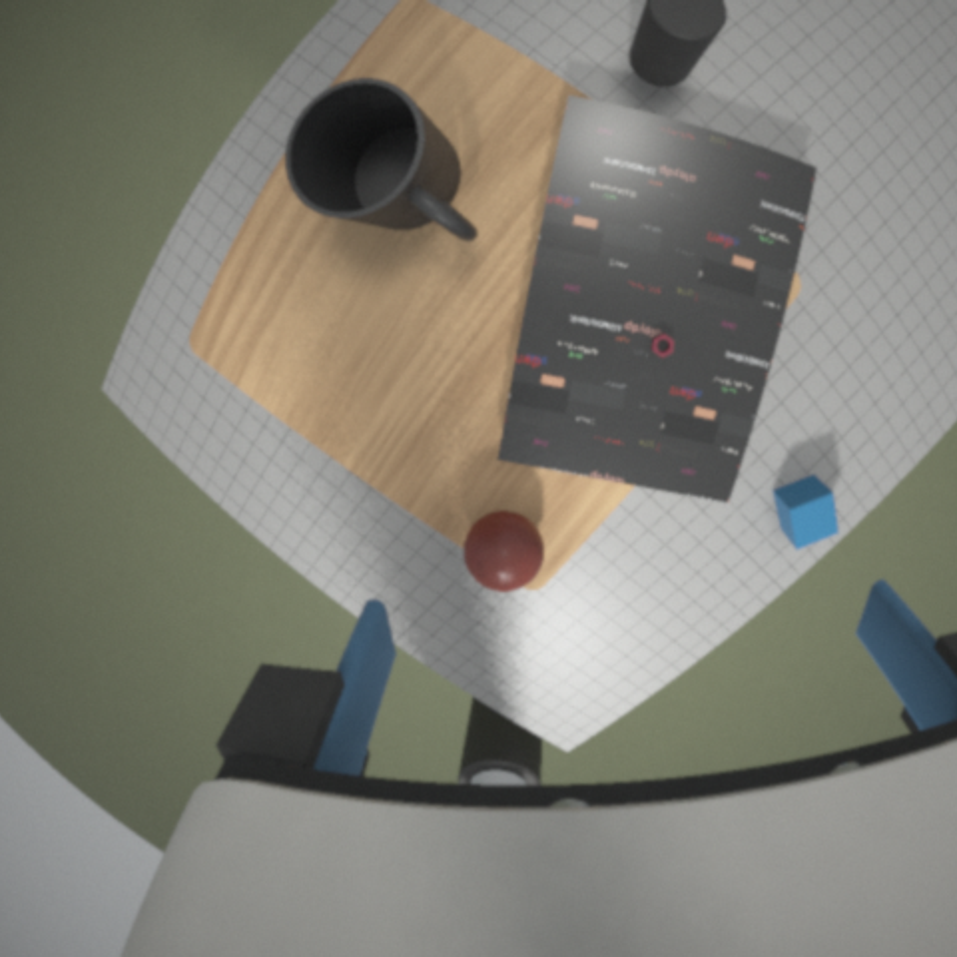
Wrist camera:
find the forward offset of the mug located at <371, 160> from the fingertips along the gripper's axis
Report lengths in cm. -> 28.2 cm
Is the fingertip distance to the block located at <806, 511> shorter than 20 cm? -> No
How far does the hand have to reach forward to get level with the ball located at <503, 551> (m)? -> 0.222 m
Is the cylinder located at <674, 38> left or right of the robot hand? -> Right
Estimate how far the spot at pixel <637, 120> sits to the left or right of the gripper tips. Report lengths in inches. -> 1.5 in right
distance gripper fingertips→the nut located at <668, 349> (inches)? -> 9.9 in
